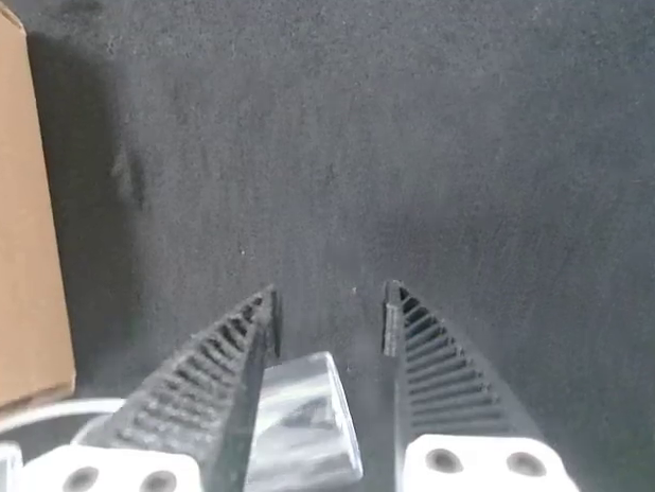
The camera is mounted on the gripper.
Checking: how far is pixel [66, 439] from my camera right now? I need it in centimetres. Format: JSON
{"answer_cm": 19}
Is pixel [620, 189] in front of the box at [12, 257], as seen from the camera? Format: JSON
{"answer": false}
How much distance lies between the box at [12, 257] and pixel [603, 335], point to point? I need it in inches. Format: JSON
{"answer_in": 8}
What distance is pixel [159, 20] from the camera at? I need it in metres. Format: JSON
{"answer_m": 0.20}
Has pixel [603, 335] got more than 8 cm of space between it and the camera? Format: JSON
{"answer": true}
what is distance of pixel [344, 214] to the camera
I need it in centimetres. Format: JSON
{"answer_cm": 19}
